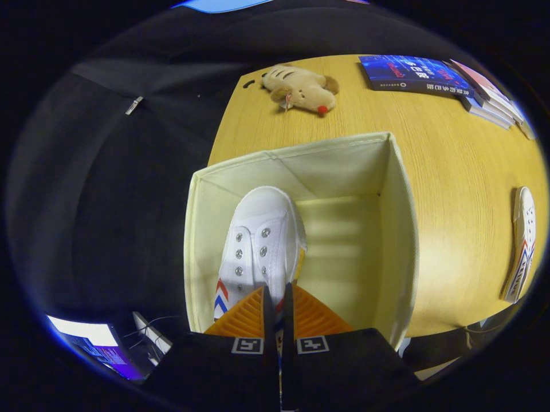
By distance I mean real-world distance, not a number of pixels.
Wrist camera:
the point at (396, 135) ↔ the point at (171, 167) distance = 828 mm
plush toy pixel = (301, 88)
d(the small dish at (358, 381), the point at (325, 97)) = not visible
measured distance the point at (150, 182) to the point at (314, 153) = 756 mm
